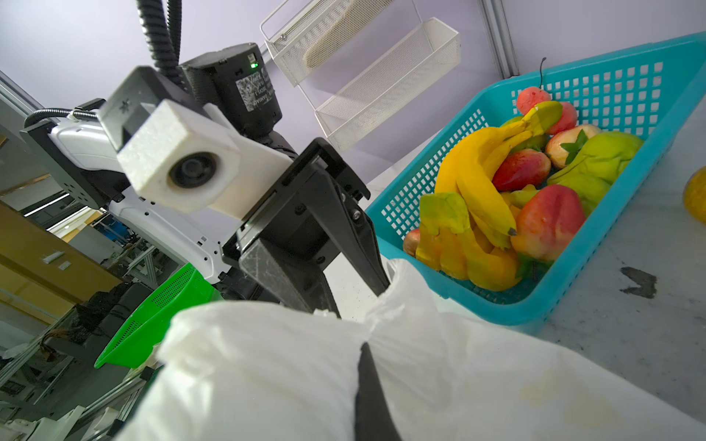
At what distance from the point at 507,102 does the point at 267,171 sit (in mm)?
440

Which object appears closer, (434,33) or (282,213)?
(282,213)

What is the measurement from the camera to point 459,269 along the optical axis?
25.9cm

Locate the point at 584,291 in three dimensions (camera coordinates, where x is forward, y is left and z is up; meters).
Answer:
(0.246, -0.236, -0.073)

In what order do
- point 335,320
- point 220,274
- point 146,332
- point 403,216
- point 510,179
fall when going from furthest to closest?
1. point 146,332
2. point 220,274
3. point 403,216
4. point 510,179
5. point 335,320

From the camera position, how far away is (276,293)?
138mm

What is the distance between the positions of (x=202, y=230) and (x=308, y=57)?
36.4cm

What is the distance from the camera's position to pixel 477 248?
0.242 metres

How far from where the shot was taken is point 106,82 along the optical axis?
22.47 inches

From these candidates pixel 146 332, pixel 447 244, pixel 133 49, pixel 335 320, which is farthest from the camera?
pixel 146 332

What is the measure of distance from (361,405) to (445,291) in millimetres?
182

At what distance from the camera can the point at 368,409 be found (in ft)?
0.203

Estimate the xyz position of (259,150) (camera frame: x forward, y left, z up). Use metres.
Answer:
(0.147, 0.053, 0.035)

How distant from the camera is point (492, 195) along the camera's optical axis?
0.890 ft

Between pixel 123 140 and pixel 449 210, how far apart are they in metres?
0.221

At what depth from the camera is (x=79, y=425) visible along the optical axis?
689 millimetres

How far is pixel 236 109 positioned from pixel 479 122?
41.3cm

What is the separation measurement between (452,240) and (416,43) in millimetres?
529

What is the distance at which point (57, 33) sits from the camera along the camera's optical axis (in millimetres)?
523

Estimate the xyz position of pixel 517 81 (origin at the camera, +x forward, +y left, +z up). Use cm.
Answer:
(39.4, -26.9, 19.7)

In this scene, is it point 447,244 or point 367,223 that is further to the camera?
point 447,244

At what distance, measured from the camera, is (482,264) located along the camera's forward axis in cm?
24.6

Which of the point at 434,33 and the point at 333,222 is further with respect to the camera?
the point at 434,33
